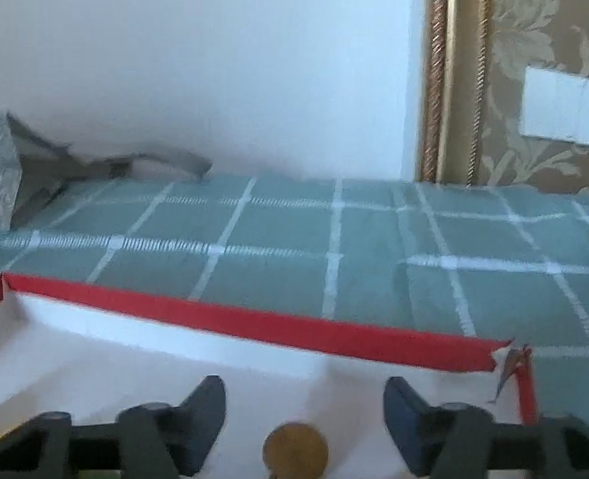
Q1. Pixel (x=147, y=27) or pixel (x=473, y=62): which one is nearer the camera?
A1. pixel (x=473, y=62)

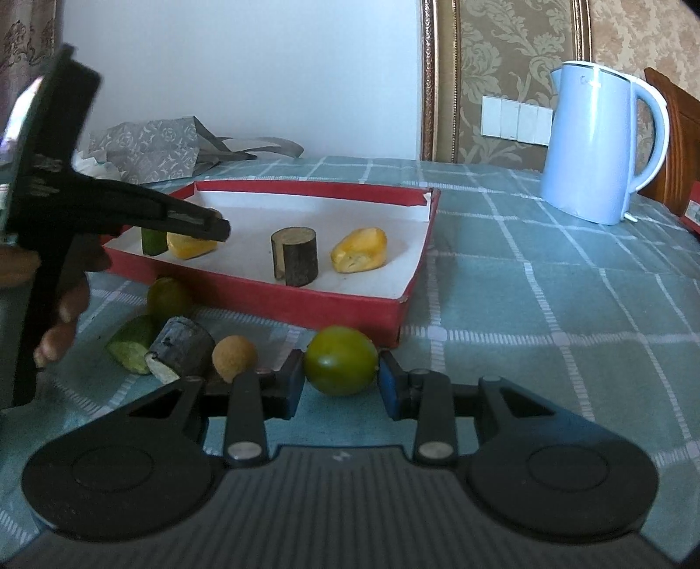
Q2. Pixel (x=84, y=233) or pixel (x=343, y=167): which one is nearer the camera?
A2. pixel (x=84, y=233)

